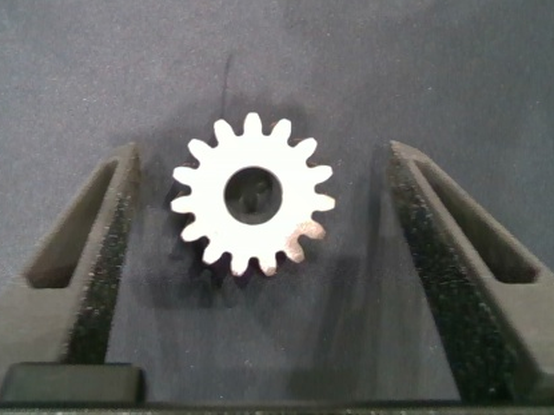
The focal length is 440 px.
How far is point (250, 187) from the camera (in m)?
0.133
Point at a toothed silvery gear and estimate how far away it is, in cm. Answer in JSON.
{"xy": [244, 228], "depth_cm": 11.1}
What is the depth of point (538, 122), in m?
0.135
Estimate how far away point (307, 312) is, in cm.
14.0
